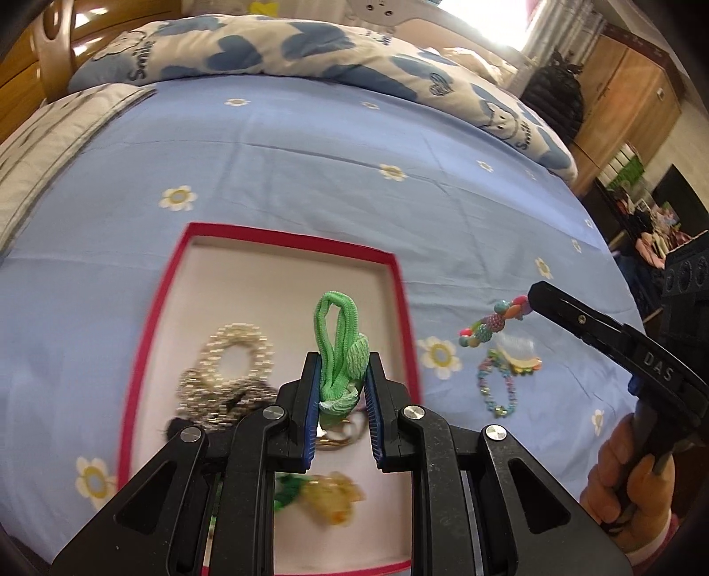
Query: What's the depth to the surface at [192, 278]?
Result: 22.5 cm
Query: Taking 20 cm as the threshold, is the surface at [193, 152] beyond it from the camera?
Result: yes
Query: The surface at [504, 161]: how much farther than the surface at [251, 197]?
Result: 35.5 cm
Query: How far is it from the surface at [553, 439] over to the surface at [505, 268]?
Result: 25.9 cm
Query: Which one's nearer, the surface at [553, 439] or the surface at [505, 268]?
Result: the surface at [553, 439]
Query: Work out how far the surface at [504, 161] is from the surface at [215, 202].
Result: 79.0 cm
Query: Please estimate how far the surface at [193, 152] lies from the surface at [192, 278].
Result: 22.4 cm
